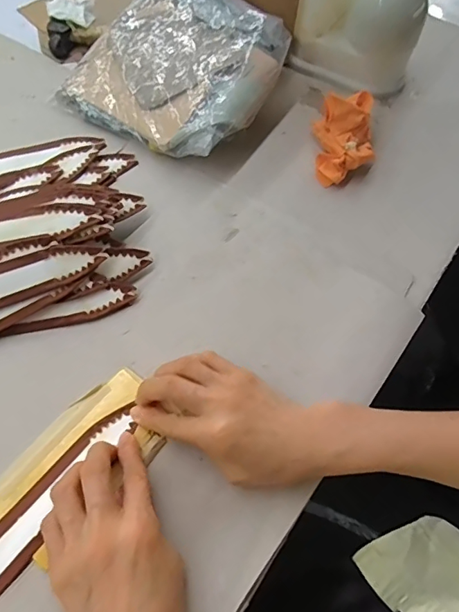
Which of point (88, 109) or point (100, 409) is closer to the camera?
point (100, 409)

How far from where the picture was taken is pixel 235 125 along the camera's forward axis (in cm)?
49.7

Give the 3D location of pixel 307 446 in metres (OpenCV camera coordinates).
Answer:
(0.055, 0.099, 0.334)

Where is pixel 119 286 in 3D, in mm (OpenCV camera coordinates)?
(-99, -17, 431)

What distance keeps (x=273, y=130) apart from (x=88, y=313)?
310mm

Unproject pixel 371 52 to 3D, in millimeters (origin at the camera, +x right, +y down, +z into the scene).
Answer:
(172, -307, 563)

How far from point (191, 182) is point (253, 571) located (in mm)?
366

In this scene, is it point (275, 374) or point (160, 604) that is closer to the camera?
point (160, 604)

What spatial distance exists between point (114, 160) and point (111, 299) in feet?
0.571

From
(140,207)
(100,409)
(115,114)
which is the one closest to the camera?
(100,409)

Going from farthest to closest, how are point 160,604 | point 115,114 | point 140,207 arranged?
1. point 115,114
2. point 140,207
3. point 160,604

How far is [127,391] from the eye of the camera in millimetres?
391

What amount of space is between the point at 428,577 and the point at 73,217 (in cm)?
43.5

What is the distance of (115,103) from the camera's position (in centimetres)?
52.7

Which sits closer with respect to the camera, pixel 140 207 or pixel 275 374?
pixel 275 374

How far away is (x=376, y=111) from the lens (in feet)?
1.913

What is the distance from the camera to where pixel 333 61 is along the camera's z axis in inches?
23.02

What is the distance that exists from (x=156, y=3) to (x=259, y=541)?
0.585 metres

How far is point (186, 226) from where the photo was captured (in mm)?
477

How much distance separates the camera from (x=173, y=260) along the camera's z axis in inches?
17.96

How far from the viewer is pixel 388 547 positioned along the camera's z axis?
1.494 feet

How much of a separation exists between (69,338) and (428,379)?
0.759 meters

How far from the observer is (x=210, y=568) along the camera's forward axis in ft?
1.088
